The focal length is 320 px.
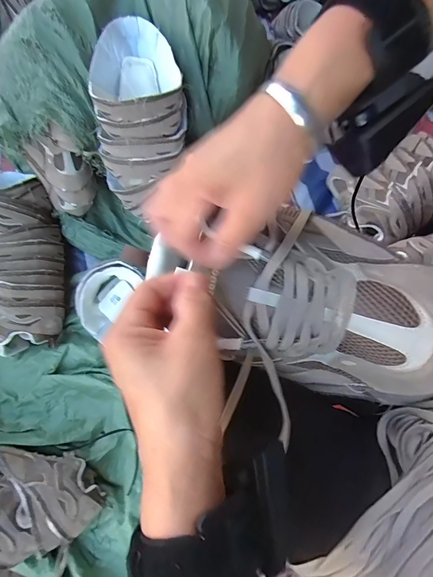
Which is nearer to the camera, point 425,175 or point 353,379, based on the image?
point 353,379

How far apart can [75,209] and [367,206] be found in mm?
689

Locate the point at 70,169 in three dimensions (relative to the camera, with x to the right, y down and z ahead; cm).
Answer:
(-32.7, -26.6, 73.0)

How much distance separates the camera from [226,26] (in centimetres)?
69.4

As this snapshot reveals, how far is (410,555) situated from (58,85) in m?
0.868

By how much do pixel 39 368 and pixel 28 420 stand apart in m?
0.116

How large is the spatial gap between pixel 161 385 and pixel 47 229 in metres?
0.762

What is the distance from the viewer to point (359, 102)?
7.66 inches

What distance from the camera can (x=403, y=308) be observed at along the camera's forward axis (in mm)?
232

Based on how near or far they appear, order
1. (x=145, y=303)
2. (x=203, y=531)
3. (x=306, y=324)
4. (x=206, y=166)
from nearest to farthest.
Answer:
1. (x=203, y=531)
2. (x=206, y=166)
3. (x=145, y=303)
4. (x=306, y=324)

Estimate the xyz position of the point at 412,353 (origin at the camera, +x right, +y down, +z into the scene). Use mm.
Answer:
(137, 46, 228)

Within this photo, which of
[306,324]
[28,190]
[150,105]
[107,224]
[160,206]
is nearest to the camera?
[160,206]

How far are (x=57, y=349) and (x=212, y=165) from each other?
691mm

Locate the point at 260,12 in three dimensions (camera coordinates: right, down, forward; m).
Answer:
(0.154, -0.972, 1.144)

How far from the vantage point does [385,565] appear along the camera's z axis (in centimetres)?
23.0

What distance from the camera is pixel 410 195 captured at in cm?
70.2

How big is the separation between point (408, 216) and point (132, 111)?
60.1 cm

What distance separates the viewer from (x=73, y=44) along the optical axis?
659 millimetres

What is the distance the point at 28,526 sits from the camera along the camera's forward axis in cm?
55.6

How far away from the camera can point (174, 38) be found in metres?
0.711

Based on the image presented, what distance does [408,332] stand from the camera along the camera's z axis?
0.227 meters

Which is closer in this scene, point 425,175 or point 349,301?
point 349,301

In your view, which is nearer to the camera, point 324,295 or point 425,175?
point 324,295
